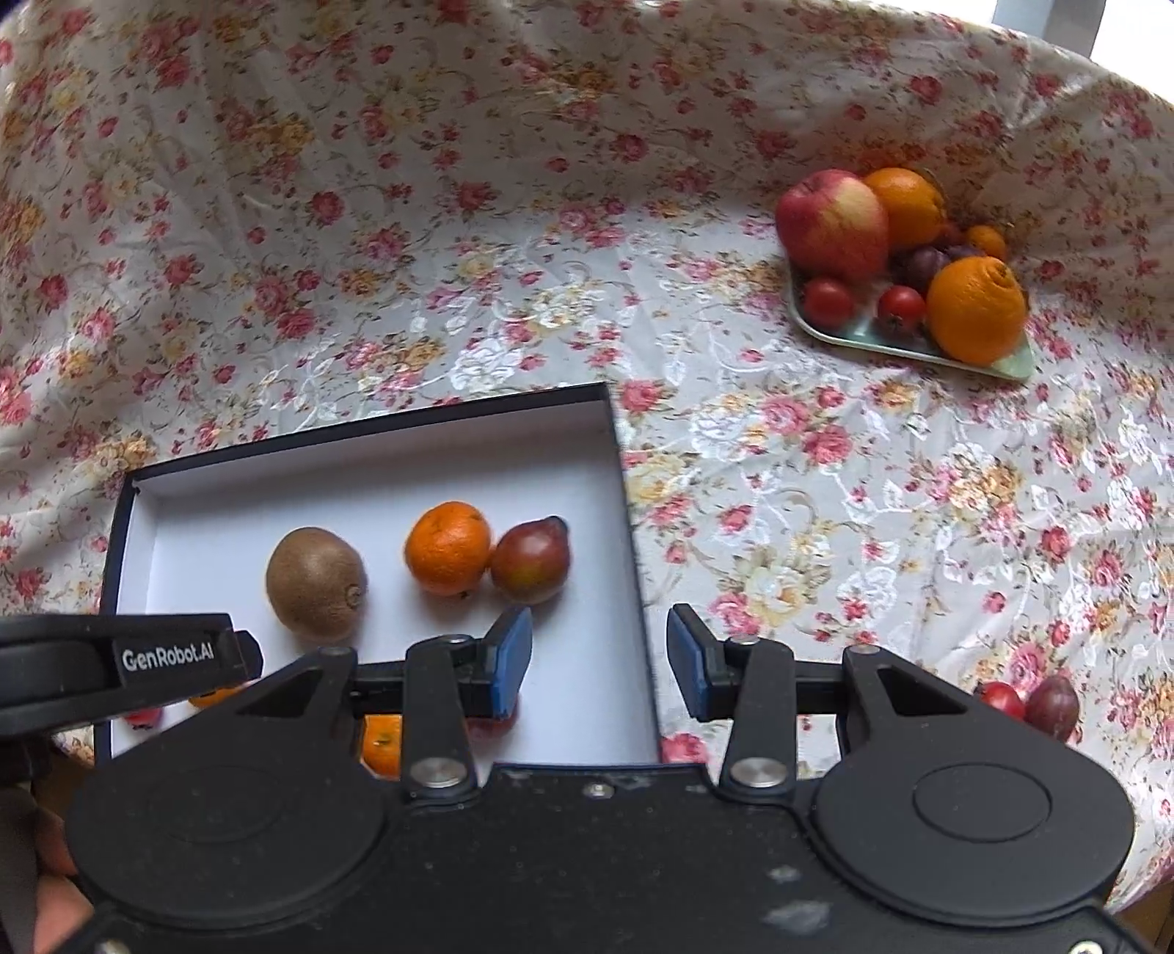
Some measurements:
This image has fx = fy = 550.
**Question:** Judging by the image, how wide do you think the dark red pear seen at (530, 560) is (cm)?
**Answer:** ~4 centimetres

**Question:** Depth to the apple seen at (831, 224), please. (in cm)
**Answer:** ~27 centimetres

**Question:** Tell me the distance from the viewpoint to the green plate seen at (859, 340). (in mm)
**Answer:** ~305 millimetres

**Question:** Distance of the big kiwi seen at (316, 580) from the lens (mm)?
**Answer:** ~219 millimetres

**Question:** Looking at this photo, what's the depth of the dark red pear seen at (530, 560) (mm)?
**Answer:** ~230 millimetres

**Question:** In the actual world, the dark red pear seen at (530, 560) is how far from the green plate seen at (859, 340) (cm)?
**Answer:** ~24 centimetres

